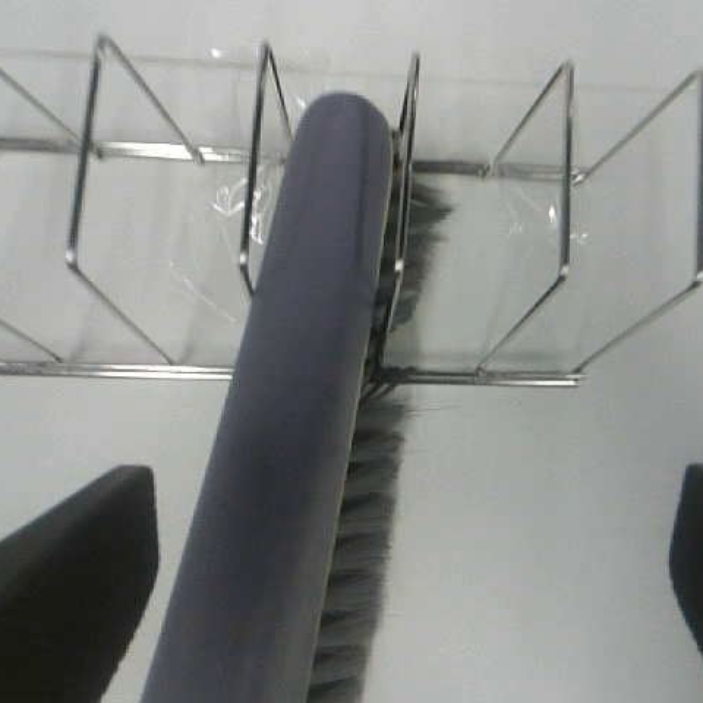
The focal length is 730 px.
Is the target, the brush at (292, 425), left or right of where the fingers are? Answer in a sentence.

For alignment with the brush at (292, 425), the direction of travel is left.

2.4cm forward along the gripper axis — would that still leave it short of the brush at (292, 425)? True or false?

true

